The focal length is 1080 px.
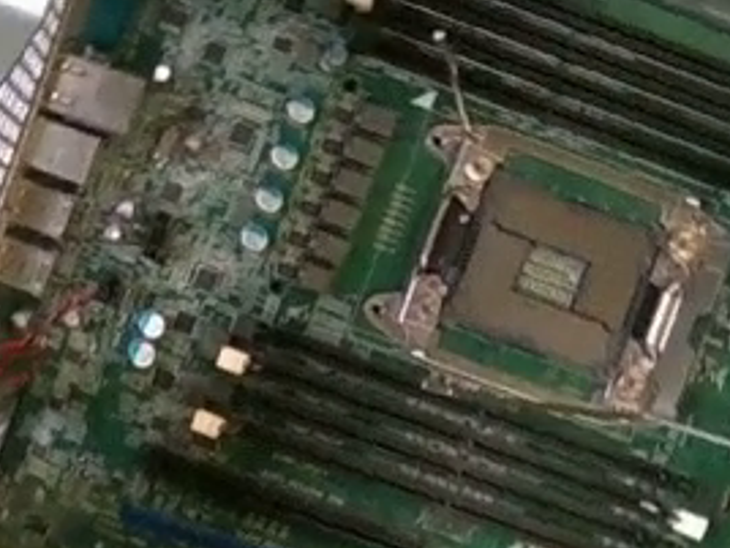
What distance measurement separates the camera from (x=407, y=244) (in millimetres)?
339

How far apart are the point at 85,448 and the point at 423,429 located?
10.5cm

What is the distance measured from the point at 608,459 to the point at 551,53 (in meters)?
0.127

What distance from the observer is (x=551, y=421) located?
1.132 ft

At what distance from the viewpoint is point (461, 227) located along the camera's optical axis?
341 mm

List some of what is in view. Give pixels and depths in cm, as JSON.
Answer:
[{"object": "motherboard", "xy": [527, 317], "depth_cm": 34.3}, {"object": "empty processor socket", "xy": [554, 271], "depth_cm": 34.5}]

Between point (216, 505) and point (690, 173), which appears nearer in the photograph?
point (216, 505)

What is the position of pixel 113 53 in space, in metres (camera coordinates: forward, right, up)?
(0.320, -0.076, 0.067)

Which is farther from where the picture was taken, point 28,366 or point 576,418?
point 576,418

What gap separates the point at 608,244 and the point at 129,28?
0.162 meters

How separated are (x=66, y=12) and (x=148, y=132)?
0.165 feet

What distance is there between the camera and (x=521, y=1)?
1.120 ft

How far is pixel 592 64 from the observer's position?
345mm

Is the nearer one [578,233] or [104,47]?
[104,47]

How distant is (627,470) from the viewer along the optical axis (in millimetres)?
348

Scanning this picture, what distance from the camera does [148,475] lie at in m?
0.326

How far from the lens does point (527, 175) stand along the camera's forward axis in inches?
13.54

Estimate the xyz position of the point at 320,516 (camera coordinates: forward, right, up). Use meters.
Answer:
(0.326, -0.014, -0.074)
